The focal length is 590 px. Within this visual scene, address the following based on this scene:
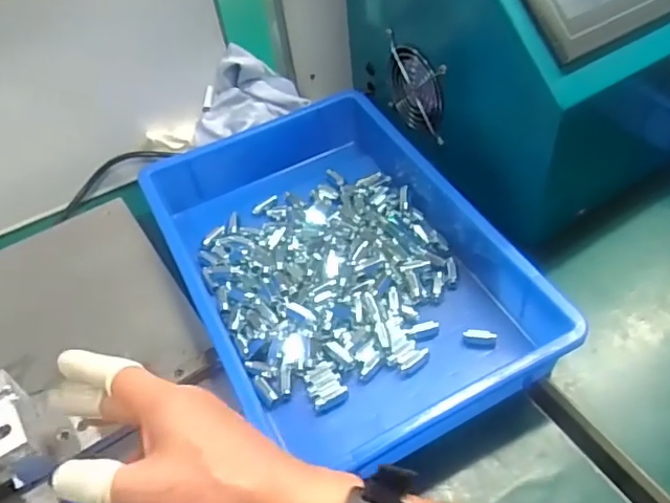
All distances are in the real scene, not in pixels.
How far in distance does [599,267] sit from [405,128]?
0.234m

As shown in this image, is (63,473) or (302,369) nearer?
(63,473)

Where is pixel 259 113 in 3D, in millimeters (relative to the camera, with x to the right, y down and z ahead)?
(-80, -147, 640)

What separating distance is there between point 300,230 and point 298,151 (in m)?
0.132

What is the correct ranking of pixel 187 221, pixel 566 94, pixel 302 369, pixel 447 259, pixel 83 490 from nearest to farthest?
pixel 83 490, pixel 566 94, pixel 302 369, pixel 447 259, pixel 187 221

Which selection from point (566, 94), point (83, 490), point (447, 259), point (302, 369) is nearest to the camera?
point (83, 490)

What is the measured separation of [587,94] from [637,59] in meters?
0.059

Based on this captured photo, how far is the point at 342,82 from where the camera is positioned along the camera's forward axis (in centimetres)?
69.0

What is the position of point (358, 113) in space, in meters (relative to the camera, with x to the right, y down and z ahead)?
(0.025, -0.147, 0.633)

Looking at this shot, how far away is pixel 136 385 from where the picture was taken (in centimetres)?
34.3

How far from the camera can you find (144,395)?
0.338 meters

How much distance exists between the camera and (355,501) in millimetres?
304

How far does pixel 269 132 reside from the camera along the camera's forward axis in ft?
2.070

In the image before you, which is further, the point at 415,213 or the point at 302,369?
the point at 415,213

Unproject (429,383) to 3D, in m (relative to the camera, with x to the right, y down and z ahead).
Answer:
(0.075, 0.104, 0.466)

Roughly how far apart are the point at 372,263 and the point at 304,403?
0.440 feet

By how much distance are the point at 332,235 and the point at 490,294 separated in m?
0.152

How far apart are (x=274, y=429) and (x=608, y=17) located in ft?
1.328

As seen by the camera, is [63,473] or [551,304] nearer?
[63,473]

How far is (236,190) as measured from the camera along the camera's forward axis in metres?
0.643

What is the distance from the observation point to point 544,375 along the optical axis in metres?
0.463

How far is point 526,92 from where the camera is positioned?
460 mm

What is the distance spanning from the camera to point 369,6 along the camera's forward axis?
0.811m
